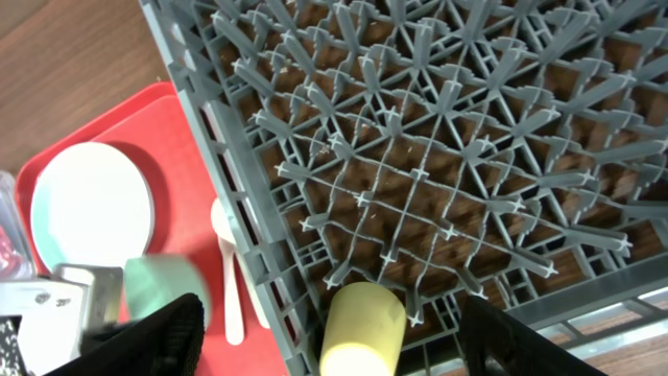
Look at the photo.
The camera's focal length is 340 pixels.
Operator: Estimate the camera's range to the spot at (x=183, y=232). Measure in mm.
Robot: 415 mm
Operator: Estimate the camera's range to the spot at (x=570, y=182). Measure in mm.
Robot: 297 mm
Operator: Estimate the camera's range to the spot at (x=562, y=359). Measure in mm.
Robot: 60 mm
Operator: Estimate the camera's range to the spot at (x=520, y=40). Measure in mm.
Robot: 337 mm
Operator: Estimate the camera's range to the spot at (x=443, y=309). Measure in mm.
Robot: 340 mm
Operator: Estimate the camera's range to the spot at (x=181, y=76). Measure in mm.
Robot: 313 mm
